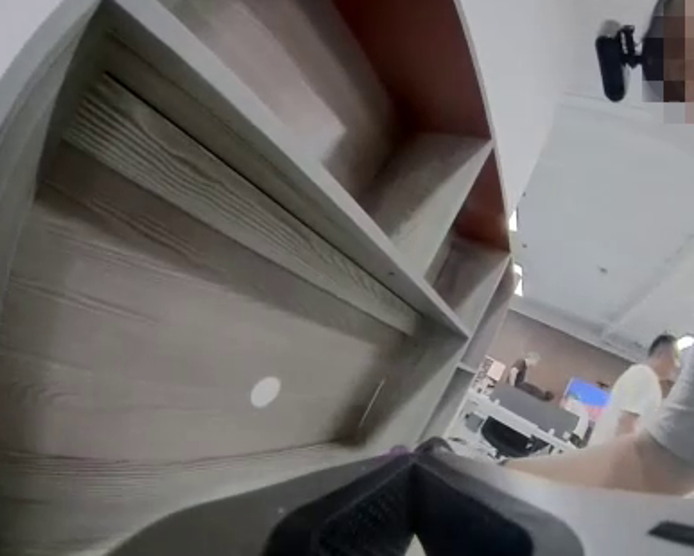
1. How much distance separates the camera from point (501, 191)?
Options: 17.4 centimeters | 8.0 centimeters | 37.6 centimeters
37.6 centimeters
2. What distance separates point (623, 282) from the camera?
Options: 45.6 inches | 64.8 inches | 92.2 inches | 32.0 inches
92.2 inches
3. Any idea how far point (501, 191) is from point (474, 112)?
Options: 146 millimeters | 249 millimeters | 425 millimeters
146 millimeters
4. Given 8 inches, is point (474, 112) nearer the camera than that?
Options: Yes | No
No
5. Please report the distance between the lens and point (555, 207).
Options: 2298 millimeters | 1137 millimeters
2298 millimeters
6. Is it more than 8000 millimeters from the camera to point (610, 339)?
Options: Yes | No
No
